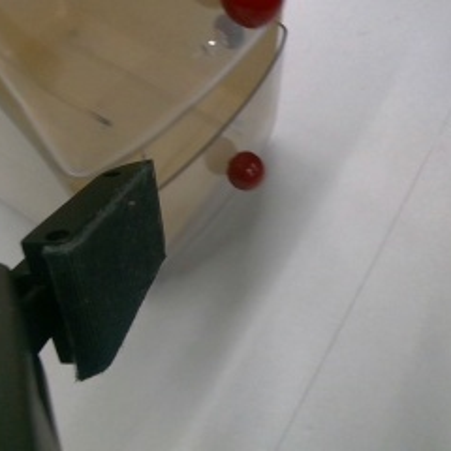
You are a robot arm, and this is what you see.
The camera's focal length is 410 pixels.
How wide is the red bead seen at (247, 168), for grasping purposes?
15 millimetres
